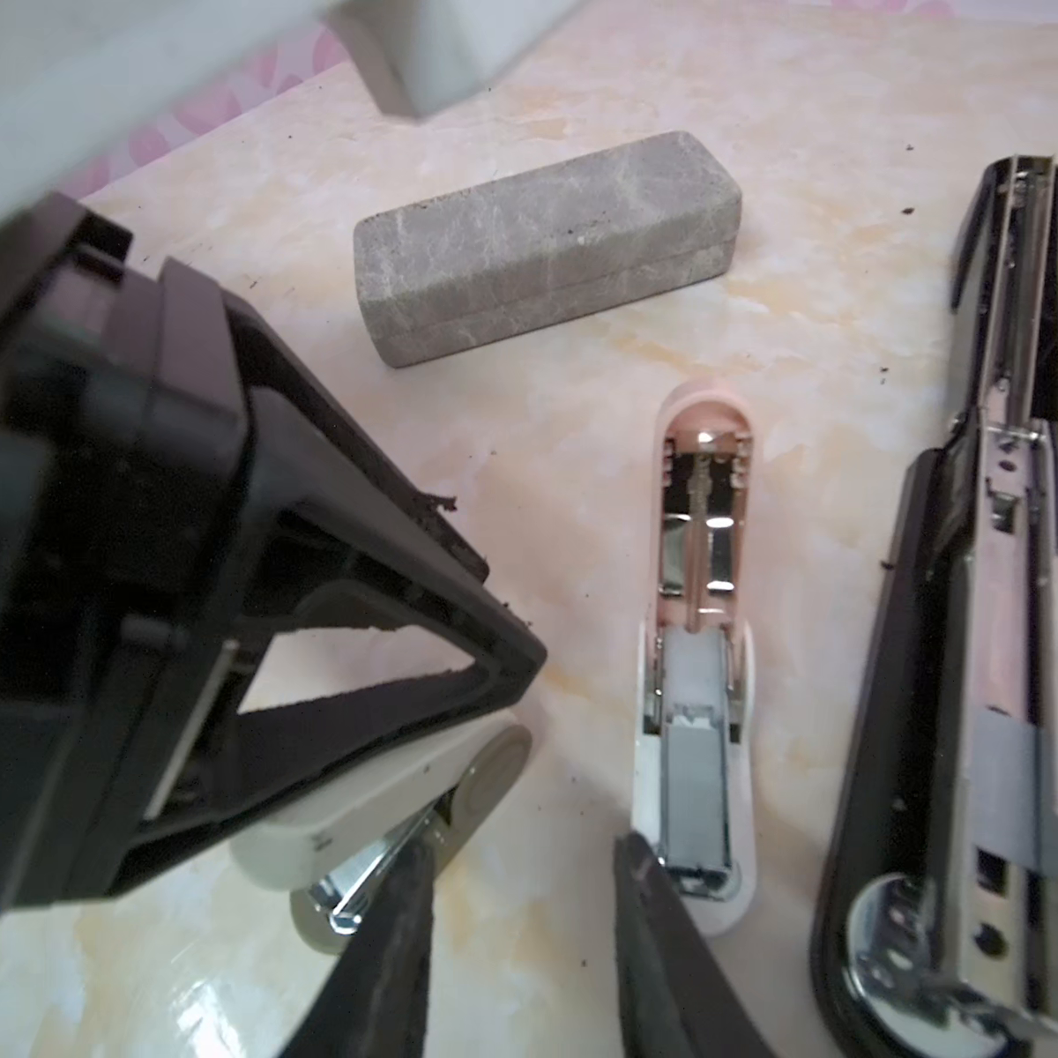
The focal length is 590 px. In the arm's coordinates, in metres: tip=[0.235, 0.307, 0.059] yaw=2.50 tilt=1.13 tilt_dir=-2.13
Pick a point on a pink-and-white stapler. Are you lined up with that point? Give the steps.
Pink-and-white stapler: at (694, 642)
Going straight down, the gripper lands at: (553, 915)
Offset right in the image ≈ 0.039 m
Offset up in the image ≈ 0.051 m
Image right, in the arm's axes = (cos(yaw), sin(yaw)) = (cos(2.50), sin(2.50)) = (-0.801, 0.598)
Image up, in the arm's axes = (-sin(yaw), cos(yaw)) = (-0.598, -0.801)
Move = offset right * image right + offset up * image up = 0.039 * (-0.801, 0.598) + 0.051 * (-0.598, -0.801) = (-0.062, -0.018) m
New position = tip + move = (0.235, 0.307) + (-0.062, -0.018) = (0.173, 0.289) m
Distance to move = sqrt((-0.062)^2 + (-0.018)^2) = 0.065 m
Lined up (within 0.02 m)? 0.065 >= 0.02, so no
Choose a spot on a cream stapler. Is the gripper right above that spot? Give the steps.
Cream stapler: at (375, 805)
Going straight down, the gripper lands at: (553, 915)
Offset right in the image ≈ -0.026 m
Offset up in the image ≈ 0.011 m
Image right, in the arm's axes = (cos(yaw), sin(yaw)) = (cos(2.50), sin(2.50)) = (-0.801, 0.598)
Image up, in the arm's axes = (-sin(yaw), cos(yaw)) = (-0.598, -0.801)
Move = offset right * image right + offset up * image up = -0.026 * (-0.801, 0.598) + 0.011 * (-0.598, -0.801) = (0.014, -0.024) m
New position = tip + move = (0.235, 0.307) + (0.014, -0.024) = (0.249, 0.283) m
Distance to move = sqrt(0.014^2 + (-0.024)^2) = 0.028 m
Lined up (within 0.02 m)? 0.028 >= 0.02, so no
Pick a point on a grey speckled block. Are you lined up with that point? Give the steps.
Grey speckled block: at (548, 248)
Going straight down, the gripper lands at: (553, 915)
Offset right in the image ≈ 0.012 m
Offset up in the image ≈ 0.208 m
Image right, in the arm's axes = (cos(yaw), sin(yaw)) = (cos(2.50), sin(2.50)) = (-0.801, 0.598)
Image up, in the arm's axes = (-sin(yaw), cos(yaw)) = (-0.598, -0.801)
Move = offset right * image right + offset up * image up = 0.012 * (-0.801, 0.598) + 0.208 * (-0.598, -0.801) = (-0.134, -0.159) m
New position = tip + move = (0.235, 0.307) + (-0.134, -0.159) = (0.101, 0.148) m
Distance to move = sqrt((-0.134)^2 + (-0.159)^2) = 0.208 m
Lined up (within 0.02 m)? 0.208 >= 0.02, so no
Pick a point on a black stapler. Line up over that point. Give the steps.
Black stapler: at (979, 642)
Going straight down, the gripper lands at: (553, 915)
Offset right in the image ≈ 0.097 m
Offset up in the image ≈ 0.042 m
Image right, in the arm's axes = (cos(yaw), sin(yaw)) = (cos(2.50), sin(2.50)) = (-0.801, 0.598)
Image up, in the arm's axes = (-sin(yaw), cos(yaw)) = (-0.598, -0.801)
Move = offset right * image right + offset up * image up = 0.097 * (-0.801, 0.598) + 0.042 * (-0.598, -0.801) = (-0.103, 0.024) m
New position = tip + move = (0.235, 0.307) + (-0.103, 0.024) = (0.132, 0.331) m
Distance to move = sqrt((-0.103)^2 + 0.024^2) = 0.106 m
Lined up to begin with (within 0.02 m)? 0.106 >= 0.02, so no
